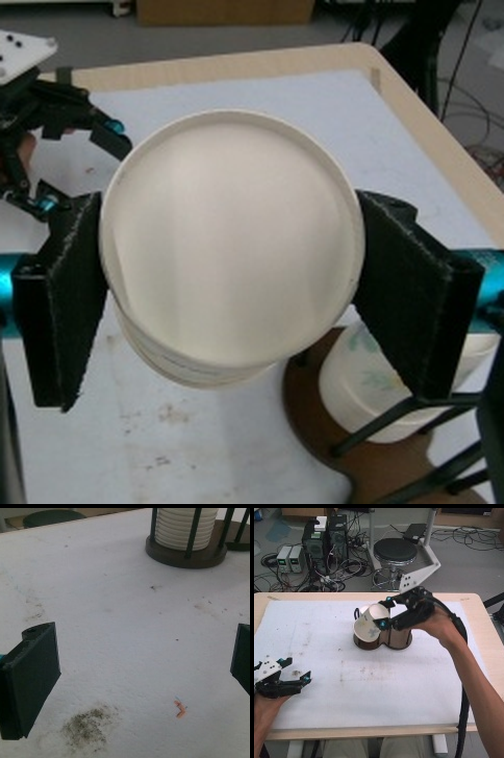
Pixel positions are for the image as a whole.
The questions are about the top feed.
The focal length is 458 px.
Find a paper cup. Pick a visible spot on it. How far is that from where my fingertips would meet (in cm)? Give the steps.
Where the fingertips would meet: pixel (226, 278), depth ≈ 11.2 cm
Paper cup: pixel (230, 252), depth ≈ 10.3 cm
Ahead = object depth - fingertip depth = 10.3 - 11.2 = -0.9 cm
Right of the fingertips ≈ 0.0 cm
Down from the fingertips ≈ -0.6 cm
Total distance = √(ahead² + right² + down²) = √((-0.9)² + 0.0² + (-0.6)²) = 1.1 cm
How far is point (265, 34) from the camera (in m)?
1.866
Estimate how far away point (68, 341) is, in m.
0.085
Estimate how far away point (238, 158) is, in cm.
10.9
